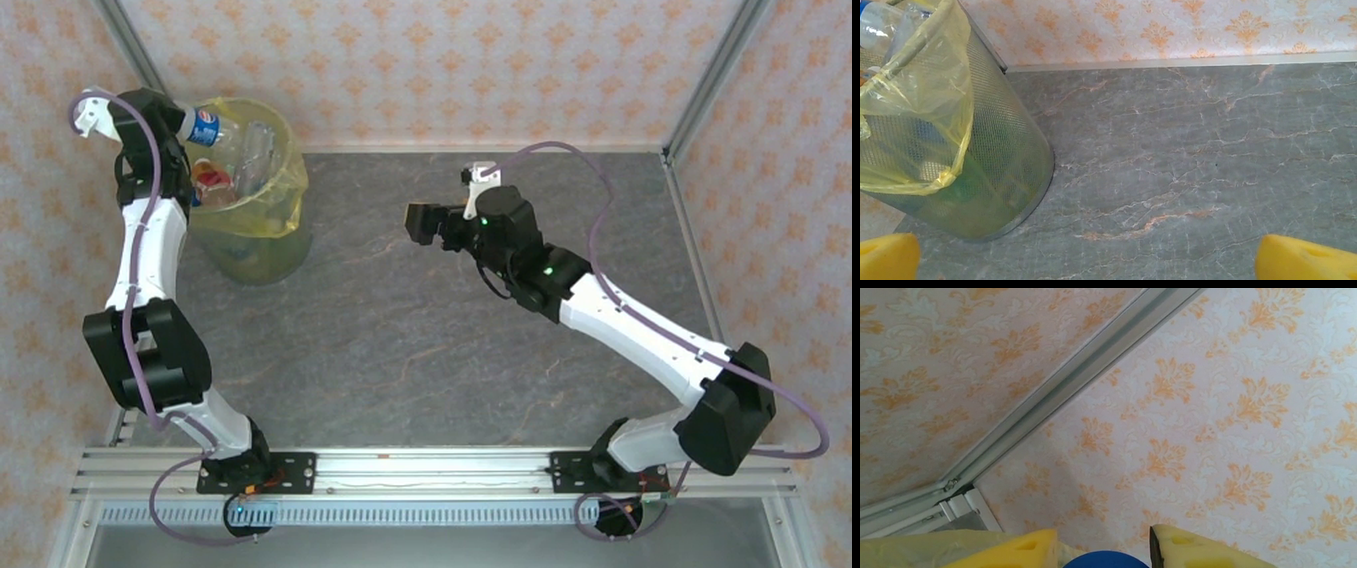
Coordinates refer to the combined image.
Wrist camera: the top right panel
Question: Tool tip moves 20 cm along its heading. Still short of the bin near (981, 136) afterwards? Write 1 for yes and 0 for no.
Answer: 1

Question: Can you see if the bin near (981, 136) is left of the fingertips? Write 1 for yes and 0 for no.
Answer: 1

